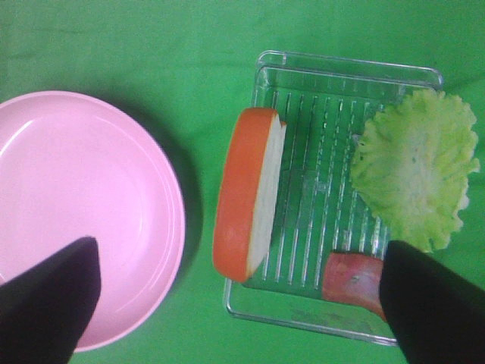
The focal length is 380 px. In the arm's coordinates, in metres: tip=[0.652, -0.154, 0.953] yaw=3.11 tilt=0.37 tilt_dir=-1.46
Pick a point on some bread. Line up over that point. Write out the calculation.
Bread: pixel (250, 189)
Where the gripper would land: (247, 229)
Offset right in the image ≈ 0.001 m
Offset up in the image ≈ 0.020 m
Image right, in the arm's axes = (cos(yaw), sin(yaw)) = (cos(3.11), sin(3.11)) = (-1.000, 0.032)
Image up, in the arm's axes = (-sin(yaw), cos(yaw)) = (-0.032, -1.000)
Move = offset right × image right + offset up × image up = 0.001 × (-1.000, 0.032) + 0.020 × (-0.032, -1.000) = (-0.002, -0.020) m
New position = tip + move = (0.652, -0.154) + (-0.002, -0.020) = (0.650, -0.174) m
Length of the move = √((-0.002)² + (-0.020)²) = 0.02010 m
Already lined up (within 0.02 m)? 0.02010 ≥ 0.02, so no
